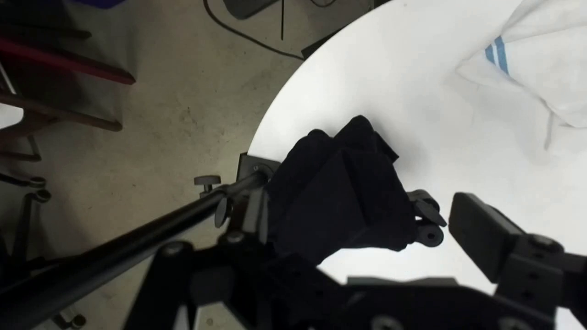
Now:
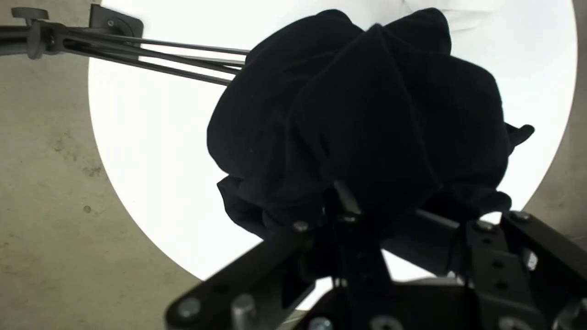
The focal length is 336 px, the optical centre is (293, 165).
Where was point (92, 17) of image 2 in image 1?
[240, 165]
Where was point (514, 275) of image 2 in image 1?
on the gripper
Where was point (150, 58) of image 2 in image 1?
hidden
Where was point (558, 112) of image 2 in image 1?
out of view
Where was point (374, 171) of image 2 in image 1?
moved
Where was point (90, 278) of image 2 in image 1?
out of view
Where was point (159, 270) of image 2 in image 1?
out of view
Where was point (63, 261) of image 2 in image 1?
out of view
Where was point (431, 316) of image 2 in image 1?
on the gripper
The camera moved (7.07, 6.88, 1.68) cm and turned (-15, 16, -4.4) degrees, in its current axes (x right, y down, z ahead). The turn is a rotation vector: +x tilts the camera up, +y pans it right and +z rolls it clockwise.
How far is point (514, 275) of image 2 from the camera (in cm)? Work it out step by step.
In image 1: it moves with the camera, so can't triangulate
Depth by eye ≈ 8.9 cm
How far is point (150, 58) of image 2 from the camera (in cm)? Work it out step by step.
In image 1: hidden, so can't triangulate
Depth by eye ≈ 38.0 cm
